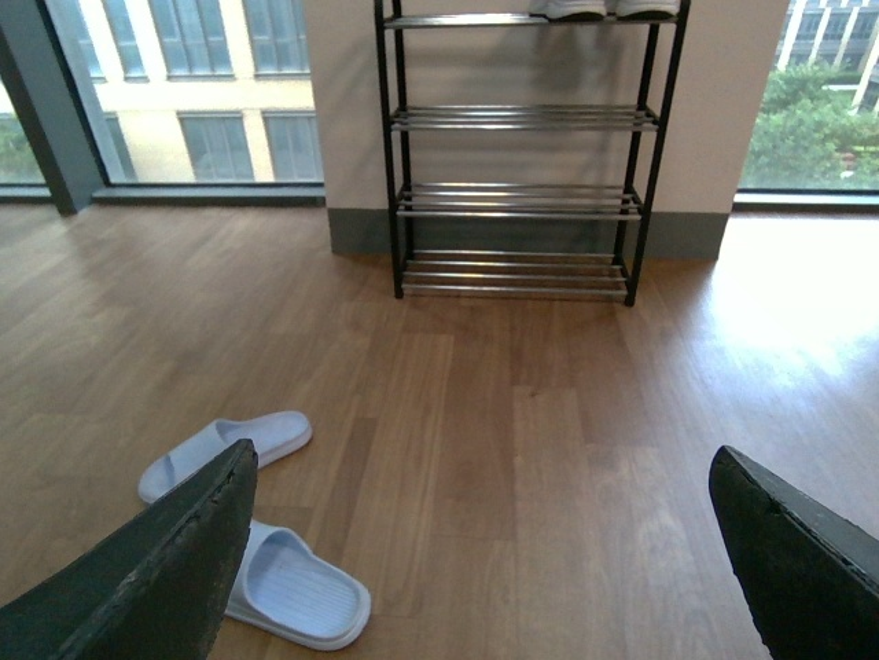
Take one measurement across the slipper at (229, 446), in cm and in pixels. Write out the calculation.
True span ≈ 23.2 cm
Opposite edges: (143, 474), (307, 421)
Span in pixels = √((307 − 143)² + (474 − 421)²) = 172 px
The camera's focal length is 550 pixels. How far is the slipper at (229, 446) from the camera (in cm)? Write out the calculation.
Distance from the camera = focal length × true span / span in pixels = 550 × 23.2 / 172 = 74.2 cm
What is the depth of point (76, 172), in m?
1.670
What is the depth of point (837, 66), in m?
1.472
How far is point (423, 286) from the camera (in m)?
1.238
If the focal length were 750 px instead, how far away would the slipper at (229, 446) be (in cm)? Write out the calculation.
Distance from the camera = focal length × true span / span in pixels = 750 × 23.2 / 172 = 101.2 cm
